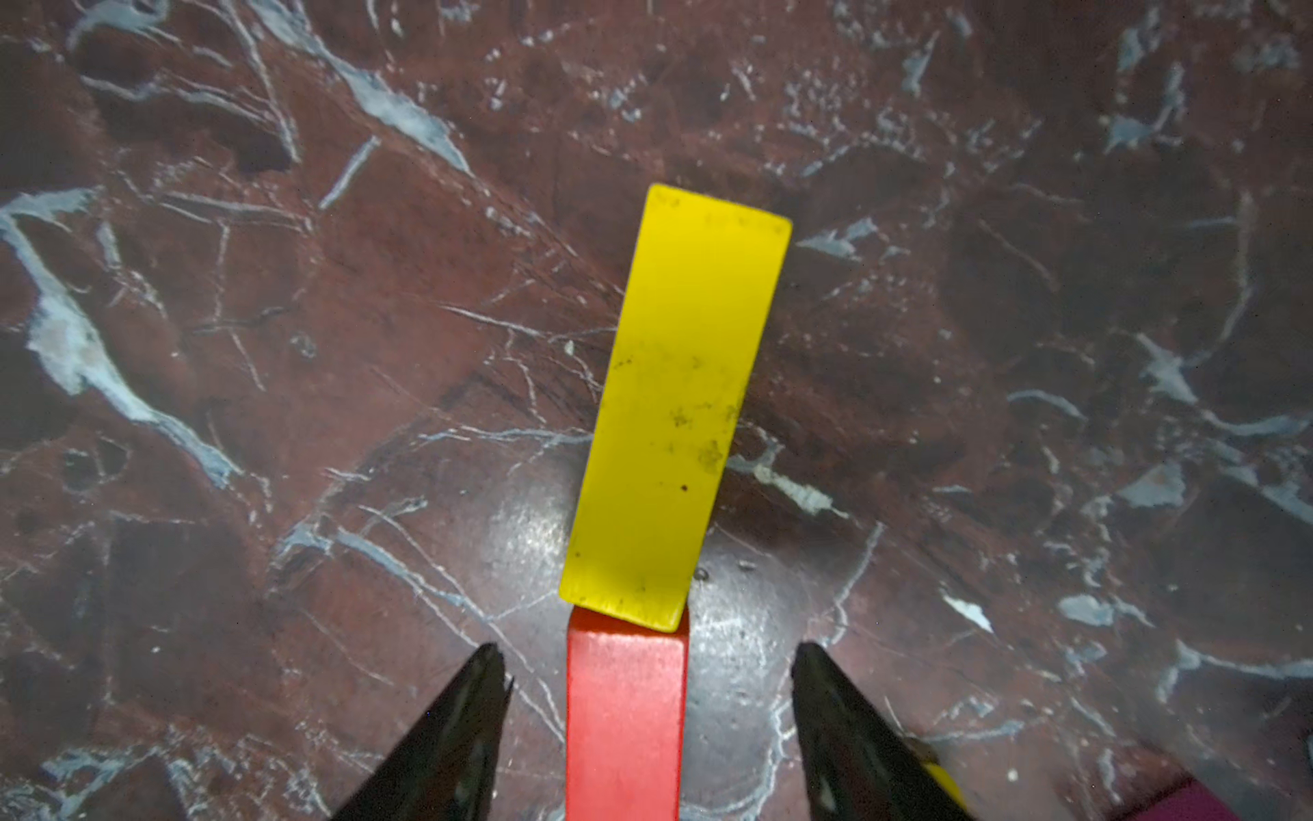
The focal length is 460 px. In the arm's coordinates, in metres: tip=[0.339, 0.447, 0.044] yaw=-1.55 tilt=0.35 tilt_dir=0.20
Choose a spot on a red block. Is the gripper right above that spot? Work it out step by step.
Red block: at (624, 717)
Where the gripper would land: (652, 626)
Gap right in the image ≈ -0.007 m
Gap up in the image ≈ -0.024 m
Image right, in the arm's axes = (cos(yaw), sin(yaw)) = (cos(-1.55), sin(-1.55)) = (0.021, -1.000)
Image up, in the arm's axes = (-sin(yaw), cos(yaw)) = (1.000, 0.021)
Move = gap right * image right + gap up * image up = -0.007 * (0.021, -1.000) + (-0.024) * (1.000, 0.021) = (-0.024, 0.006) m
Goal = tip + move = (0.339, 0.447) + (-0.024, 0.006) = (0.315, 0.453) m
Distance to move = sqrt((-0.024)^2 + 0.006^2) = 0.025 m
Lined up (within 0.02 m)? 0.025 >= 0.02, so no
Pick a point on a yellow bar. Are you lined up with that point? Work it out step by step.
Yellow bar: at (675, 406)
Where the gripper would land: (652, 626)
Gap right in the image ≈ 0.005 m
Gap up in the image ≈ 0.049 m
Image right, in the arm's axes = (cos(yaw), sin(yaw)) = (cos(-1.55), sin(-1.55)) = (0.021, -1.000)
Image up, in the arm's axes = (-sin(yaw), cos(yaw)) = (1.000, 0.021)
Move = gap right * image right + gap up * image up = 0.005 * (0.021, -1.000) + 0.049 * (1.000, 0.021) = (0.049, -0.004) m
Goal = tip + move = (0.339, 0.447) + (0.049, -0.004) = (0.388, 0.443) m
Distance to move = sqrt(0.049^2 + (-0.004)^2) = 0.049 m
Lined up (within 0.02 m)? 0.049 >= 0.02, so no
